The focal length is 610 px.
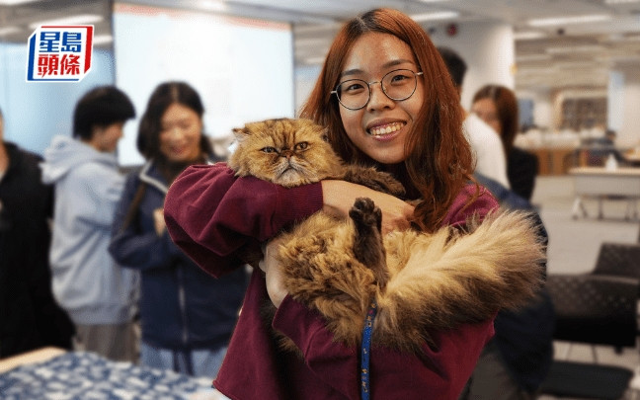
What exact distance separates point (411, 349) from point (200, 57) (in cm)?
582

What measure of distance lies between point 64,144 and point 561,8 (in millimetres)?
8751

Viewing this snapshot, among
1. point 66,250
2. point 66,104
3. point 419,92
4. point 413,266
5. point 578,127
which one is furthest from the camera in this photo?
point 578,127

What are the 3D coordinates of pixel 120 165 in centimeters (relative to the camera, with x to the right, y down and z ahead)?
(-178, -31, 548)

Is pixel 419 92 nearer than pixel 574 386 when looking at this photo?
Yes

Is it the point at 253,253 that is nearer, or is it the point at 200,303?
the point at 253,253

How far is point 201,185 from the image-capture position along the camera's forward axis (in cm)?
118

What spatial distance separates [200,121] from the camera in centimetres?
288

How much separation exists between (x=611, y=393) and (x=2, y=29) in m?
2.92

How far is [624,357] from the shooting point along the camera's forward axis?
465 centimetres

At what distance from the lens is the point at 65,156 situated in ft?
10.6

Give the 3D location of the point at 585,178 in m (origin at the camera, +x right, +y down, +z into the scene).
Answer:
(4.60, -0.38, 10.61)

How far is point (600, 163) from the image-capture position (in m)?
13.3

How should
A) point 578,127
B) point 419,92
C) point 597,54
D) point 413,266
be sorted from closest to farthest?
point 413,266, point 419,92, point 597,54, point 578,127

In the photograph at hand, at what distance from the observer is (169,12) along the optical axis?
5.98 m

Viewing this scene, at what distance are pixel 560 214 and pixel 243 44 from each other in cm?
743

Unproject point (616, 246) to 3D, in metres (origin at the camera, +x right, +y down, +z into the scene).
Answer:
(2.01, 0.31, 4.14)

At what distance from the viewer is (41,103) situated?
15.6ft

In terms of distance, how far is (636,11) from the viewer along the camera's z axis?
1068 cm

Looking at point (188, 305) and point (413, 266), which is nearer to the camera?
point (413, 266)

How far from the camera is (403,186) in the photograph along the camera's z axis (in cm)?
130

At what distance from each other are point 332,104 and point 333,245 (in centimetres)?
40

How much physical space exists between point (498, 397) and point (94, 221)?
216cm
